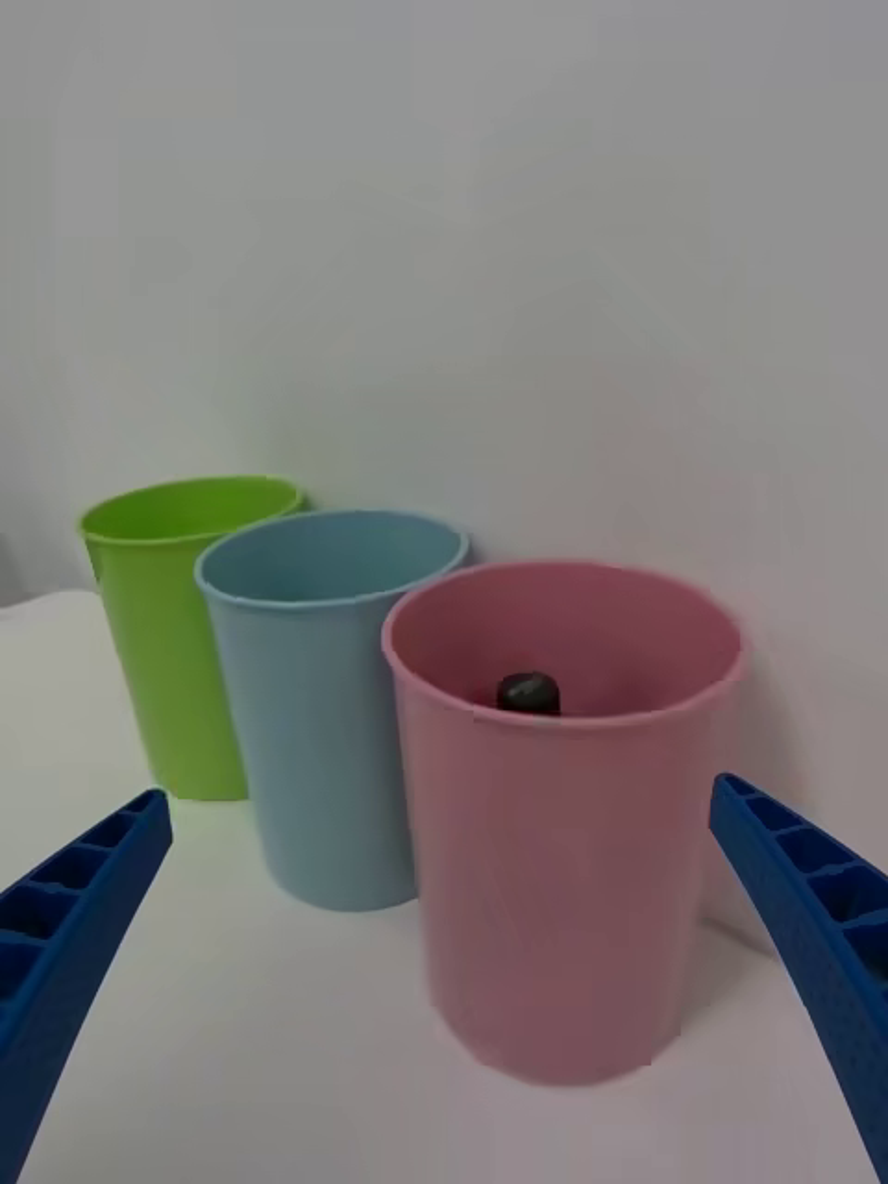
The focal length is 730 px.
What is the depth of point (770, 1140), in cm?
33.1
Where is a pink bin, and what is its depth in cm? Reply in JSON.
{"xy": [555, 890], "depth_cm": 30.6}
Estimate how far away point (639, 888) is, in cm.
30.9
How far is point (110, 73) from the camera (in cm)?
58.0
